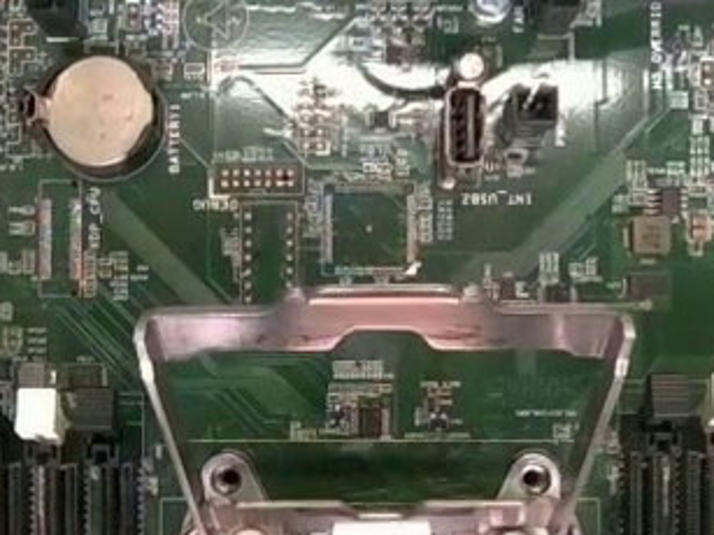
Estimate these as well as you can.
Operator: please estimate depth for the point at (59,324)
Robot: ~169 millimeters.
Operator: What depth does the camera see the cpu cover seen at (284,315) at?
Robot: ~168 millimeters.
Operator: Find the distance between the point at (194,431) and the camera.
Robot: ~166 millimeters.
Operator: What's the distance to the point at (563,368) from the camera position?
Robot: ~167 millimeters.
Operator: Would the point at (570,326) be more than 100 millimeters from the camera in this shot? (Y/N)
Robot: Y.
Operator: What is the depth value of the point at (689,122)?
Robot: ~174 millimeters.
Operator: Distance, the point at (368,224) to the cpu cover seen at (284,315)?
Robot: ~23 millimeters.
